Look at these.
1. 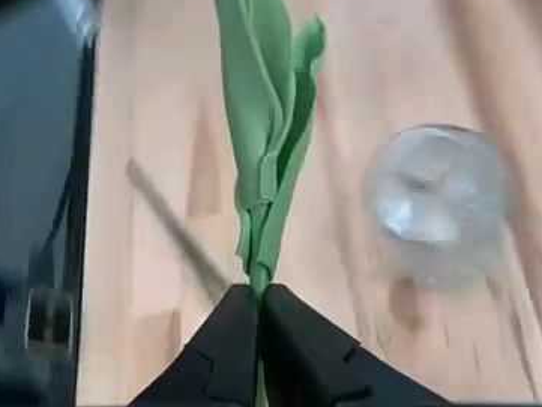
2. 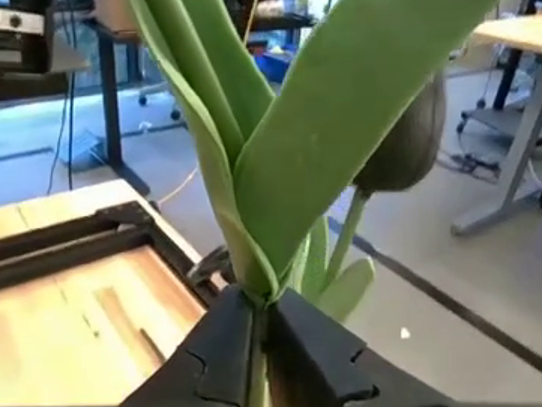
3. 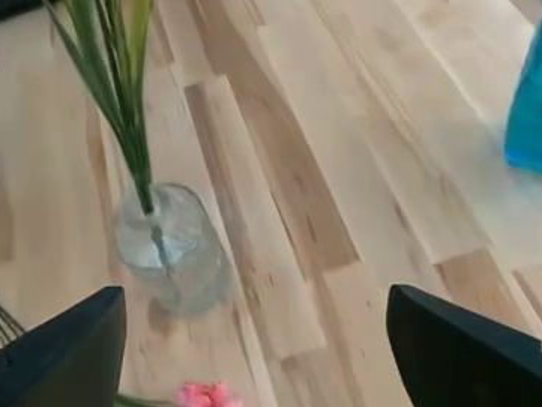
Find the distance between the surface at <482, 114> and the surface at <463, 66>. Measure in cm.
5.5 cm
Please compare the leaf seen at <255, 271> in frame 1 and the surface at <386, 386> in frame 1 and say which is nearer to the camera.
the surface at <386, 386> in frame 1
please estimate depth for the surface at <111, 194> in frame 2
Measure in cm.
70.3 cm
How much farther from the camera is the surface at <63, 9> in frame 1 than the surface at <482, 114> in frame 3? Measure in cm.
13.5 cm
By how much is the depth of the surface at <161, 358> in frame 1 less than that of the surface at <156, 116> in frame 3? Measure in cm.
12.0 cm
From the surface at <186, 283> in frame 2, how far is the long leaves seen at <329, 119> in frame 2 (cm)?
47.7 cm
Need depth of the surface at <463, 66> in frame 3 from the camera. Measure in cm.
44.4 cm
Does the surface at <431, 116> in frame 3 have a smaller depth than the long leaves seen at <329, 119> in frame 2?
no
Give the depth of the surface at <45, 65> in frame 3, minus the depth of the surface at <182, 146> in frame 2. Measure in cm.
-243.2 cm
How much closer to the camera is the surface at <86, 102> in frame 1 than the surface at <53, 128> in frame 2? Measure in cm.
248.7 cm
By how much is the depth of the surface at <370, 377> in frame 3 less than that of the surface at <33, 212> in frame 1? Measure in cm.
12.2 cm
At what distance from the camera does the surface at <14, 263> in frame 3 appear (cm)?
39.2 cm
